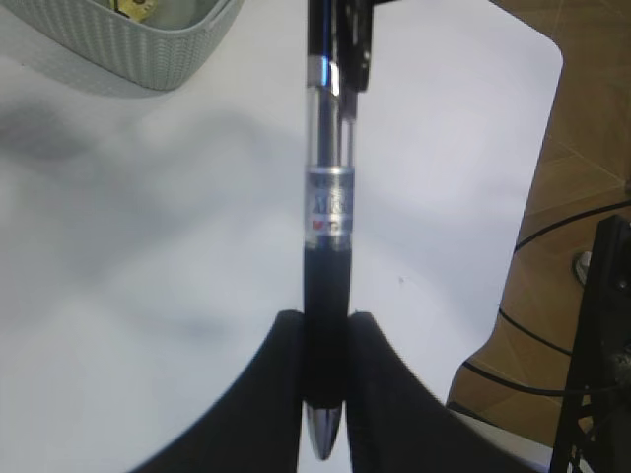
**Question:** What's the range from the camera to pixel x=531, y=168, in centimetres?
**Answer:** It's about 53.7 cm away.

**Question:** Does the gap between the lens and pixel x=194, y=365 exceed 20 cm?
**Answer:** yep

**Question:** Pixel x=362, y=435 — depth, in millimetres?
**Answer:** I'd say 92 mm.

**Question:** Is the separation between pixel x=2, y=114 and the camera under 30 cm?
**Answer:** nope

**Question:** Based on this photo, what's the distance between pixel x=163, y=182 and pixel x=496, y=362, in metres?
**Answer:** Somewhere around 1.228 m.

